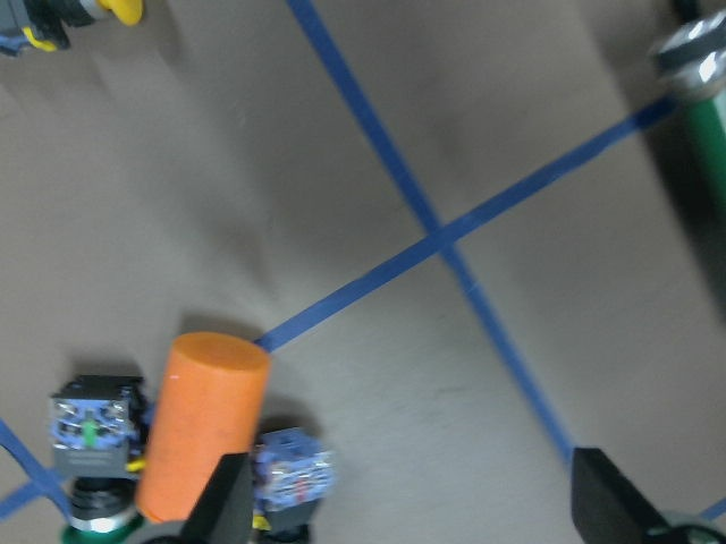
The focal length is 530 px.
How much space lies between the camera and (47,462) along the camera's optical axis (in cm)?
26.9

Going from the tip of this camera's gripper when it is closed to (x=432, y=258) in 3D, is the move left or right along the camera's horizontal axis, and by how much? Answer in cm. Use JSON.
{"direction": "right", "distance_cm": 2.2}

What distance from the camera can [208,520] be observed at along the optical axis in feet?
0.369

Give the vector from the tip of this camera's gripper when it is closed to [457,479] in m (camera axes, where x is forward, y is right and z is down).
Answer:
(0.139, 0.040, 0.060)

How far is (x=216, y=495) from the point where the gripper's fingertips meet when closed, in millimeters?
61

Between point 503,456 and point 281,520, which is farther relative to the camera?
point 503,456

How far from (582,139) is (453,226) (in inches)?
3.13

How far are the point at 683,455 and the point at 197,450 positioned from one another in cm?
27.8

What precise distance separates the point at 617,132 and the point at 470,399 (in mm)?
161

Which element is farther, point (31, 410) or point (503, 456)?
point (503, 456)

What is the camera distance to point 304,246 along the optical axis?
265 mm

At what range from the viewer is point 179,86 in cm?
24.4

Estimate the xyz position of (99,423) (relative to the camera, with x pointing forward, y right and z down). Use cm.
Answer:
(24.0, -12.2, 6.8)

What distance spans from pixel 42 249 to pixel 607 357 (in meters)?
0.299

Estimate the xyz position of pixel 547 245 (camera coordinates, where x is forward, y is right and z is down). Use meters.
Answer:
(0.279, 0.096, -0.015)

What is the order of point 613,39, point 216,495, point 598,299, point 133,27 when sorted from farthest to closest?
point 598,299 > point 613,39 > point 133,27 > point 216,495

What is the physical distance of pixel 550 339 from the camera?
0.949 feet

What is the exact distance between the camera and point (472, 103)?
26.1 cm

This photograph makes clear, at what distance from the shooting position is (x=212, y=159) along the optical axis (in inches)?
9.91

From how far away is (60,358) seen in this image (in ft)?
0.856

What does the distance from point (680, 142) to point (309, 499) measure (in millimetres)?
264

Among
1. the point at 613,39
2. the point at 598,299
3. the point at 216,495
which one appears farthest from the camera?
the point at 598,299

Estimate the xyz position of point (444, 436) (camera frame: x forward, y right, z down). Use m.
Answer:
(0.293, 0.043, 0.091)

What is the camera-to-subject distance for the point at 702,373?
0.304m

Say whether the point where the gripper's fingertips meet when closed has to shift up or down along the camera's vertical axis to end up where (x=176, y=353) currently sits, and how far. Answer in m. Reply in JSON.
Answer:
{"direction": "up", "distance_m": 0.022}

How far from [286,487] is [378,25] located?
0.737 feet
